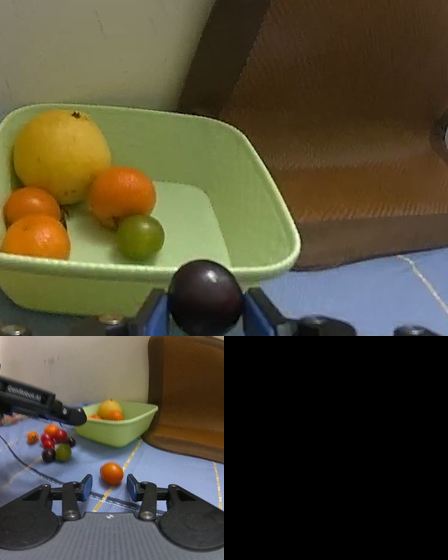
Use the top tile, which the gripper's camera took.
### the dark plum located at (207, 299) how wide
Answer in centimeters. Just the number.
2.5

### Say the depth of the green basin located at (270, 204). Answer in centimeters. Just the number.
26.3

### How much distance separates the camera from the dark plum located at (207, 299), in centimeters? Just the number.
14.0

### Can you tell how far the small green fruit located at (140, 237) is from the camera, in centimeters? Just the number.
24.8

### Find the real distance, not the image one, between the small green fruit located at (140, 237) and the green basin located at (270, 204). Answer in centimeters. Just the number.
7.9

